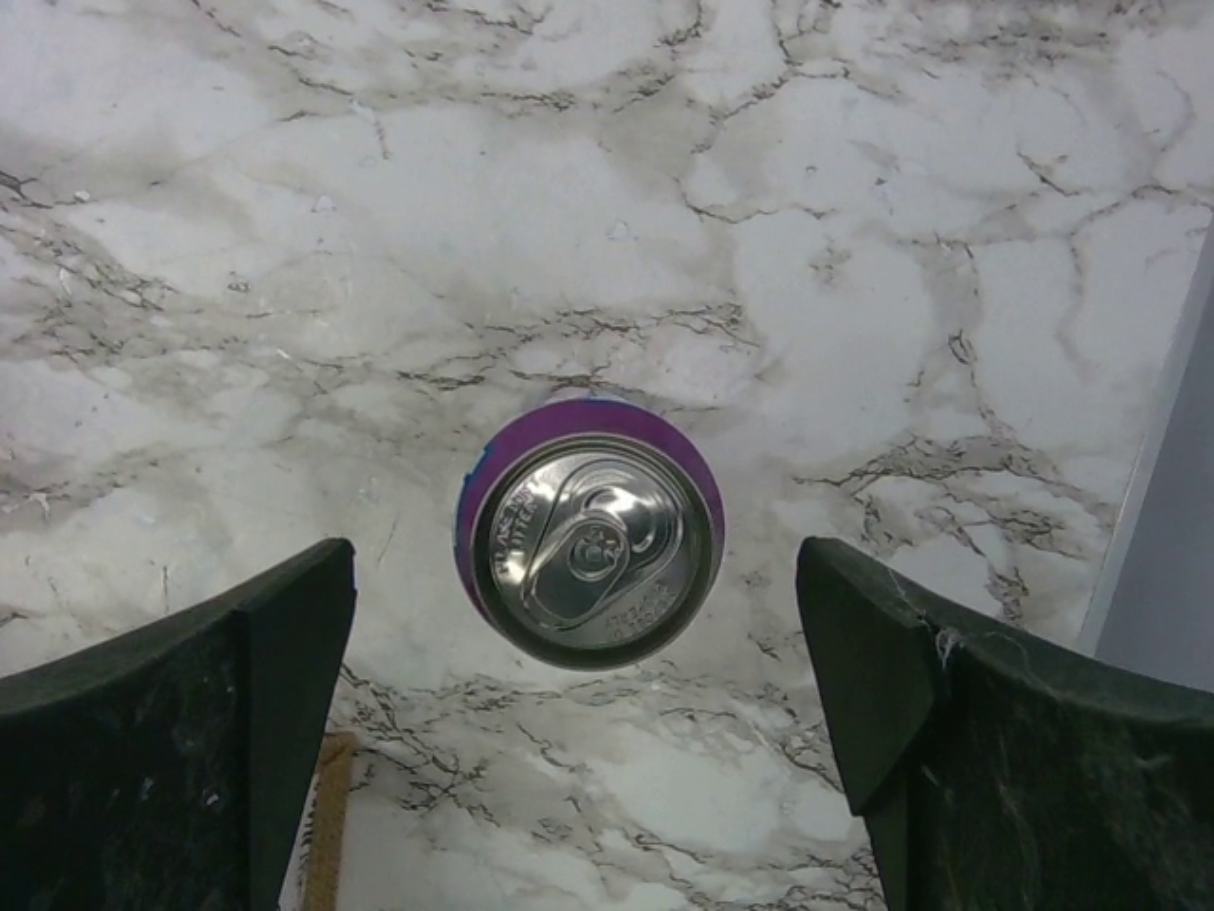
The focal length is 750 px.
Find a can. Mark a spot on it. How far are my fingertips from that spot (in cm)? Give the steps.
Where the fingertips would meet: pixel (576, 550), depth ≈ 14.9 cm
Can: pixel (588, 513), depth ≈ 16.3 cm
Ahead = object depth − fingertip depth = 16.3 − 14.9 = 1.4 cm
Right of the fingertips ≈ 0.2 cm
Down from the fingertips ≈ -0.6 cm
Straight-line distance = √(ahead² + right² + down²) = √(1.4² + 0.2² + (-0.6)²) = 1.5 cm
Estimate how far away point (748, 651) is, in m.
0.29
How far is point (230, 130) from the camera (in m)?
0.25
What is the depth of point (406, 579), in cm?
27.7
